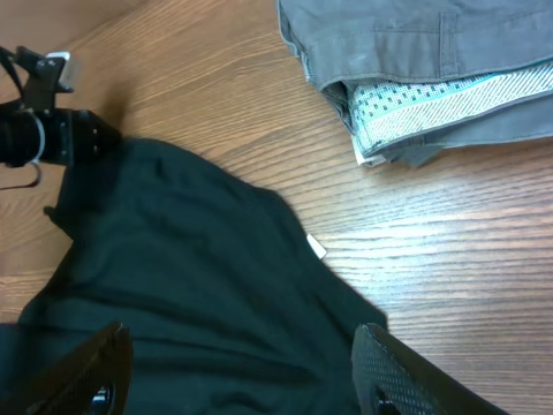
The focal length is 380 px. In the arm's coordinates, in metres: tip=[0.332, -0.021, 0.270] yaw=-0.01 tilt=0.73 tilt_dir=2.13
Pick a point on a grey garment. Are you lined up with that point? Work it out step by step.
Grey garment: pixel (403, 40)
Going straight down, the gripper lands at: (375, 291)
Offset right in the picture ≈ 0.040 m
Offset up in the picture ≈ 0.176 m
Picture right, in the arm's axes = (cos(yaw), sin(yaw)) = (cos(-0.01), sin(-0.01)) = (1.000, -0.010)
Picture up, in the arm's axes = (-sin(yaw), cos(yaw)) = (0.010, 1.000)
Move = offset right × picture right + offset up × picture up = 0.040 × (1.000, -0.010) + 0.176 × (0.010, 1.000) = (0.042, 0.176) m
Goal = tip + move = (0.332, -0.021) + (0.042, 0.176) = (0.374, 0.155) m
Length of the move = √(0.042² + 0.176²) = 0.181 m
Lined up (within 0.02 m)? 0.181 ≥ 0.02, so no
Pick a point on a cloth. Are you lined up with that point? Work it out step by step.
Cloth: pixel (191, 265)
Going straight down, the gripper lands at: (375, 291)
Offset right in the picture ≈ -0.201 m
Offset up in the picture ≈ 0.023 m
Picture right, in the arm's axes = (cos(yaw), sin(yaw)) = (cos(-0.01), sin(-0.01)) = (1.000, -0.010)
Picture up, in the arm's axes = (-sin(yaw), cos(yaw)) = (0.010, 1.000)
Move = offset right × picture right + offset up × picture up = -0.201 × (1.000, -0.010) + 0.023 × (0.010, 1.000) = (-0.201, 0.025) m
Goal = tip + move = (0.332, -0.021) + (-0.201, 0.025) = (0.131, 0.004) m
Length of the move = √((-0.201)² + 0.025²) = 0.203 m
Lined up (within 0.02 m)? 0.203 ≥ 0.02, so no
